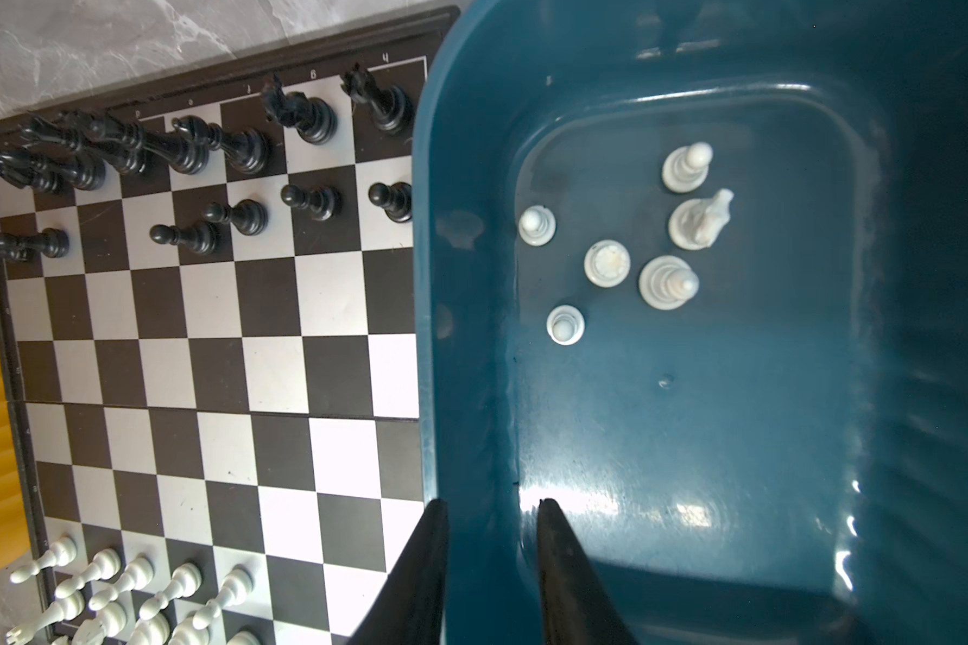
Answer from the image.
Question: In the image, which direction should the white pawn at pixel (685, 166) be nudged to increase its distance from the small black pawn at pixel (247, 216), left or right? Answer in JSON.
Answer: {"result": "right"}

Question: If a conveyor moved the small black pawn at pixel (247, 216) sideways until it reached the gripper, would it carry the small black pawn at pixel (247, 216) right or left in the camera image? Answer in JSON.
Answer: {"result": "right"}

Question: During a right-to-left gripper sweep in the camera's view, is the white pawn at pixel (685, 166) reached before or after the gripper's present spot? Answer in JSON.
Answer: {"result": "before"}

